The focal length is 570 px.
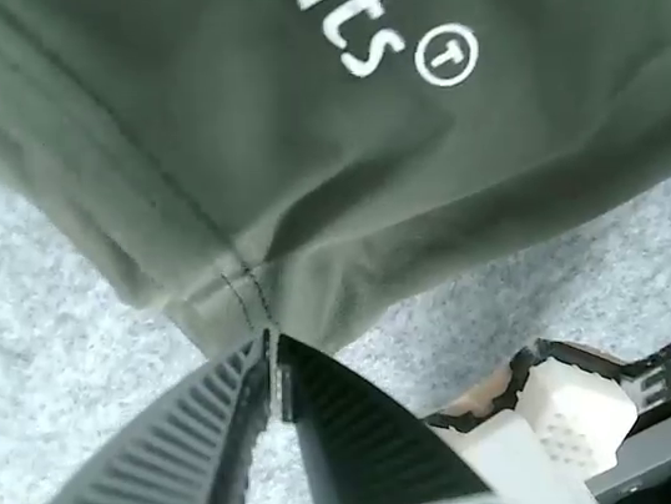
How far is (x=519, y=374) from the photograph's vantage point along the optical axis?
0.22 meters

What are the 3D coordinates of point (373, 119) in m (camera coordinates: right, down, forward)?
(0.008, -0.029, 0.125)

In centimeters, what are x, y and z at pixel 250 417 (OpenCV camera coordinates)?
(-1.6, 3.1, 10.5)

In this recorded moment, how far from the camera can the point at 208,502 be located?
0.263ft

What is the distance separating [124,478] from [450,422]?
0.16 metres

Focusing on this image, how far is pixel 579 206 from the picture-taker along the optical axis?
16.3 centimetres

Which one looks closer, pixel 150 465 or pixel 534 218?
pixel 150 465

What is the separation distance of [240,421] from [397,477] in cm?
2.9

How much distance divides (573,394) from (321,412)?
142mm

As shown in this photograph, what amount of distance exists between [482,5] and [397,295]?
74 mm

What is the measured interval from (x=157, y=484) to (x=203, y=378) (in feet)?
0.09

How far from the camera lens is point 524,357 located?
0.707 ft

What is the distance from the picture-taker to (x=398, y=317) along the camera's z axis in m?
0.18

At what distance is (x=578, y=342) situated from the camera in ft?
0.74

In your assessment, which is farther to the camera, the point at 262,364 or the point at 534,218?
the point at 534,218

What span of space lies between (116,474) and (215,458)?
15 mm

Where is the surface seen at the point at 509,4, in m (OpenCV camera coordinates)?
(0.037, -0.052, 0.122)

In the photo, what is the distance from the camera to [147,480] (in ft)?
0.27

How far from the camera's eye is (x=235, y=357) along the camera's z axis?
11.4cm

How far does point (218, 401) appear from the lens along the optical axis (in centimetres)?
10.1
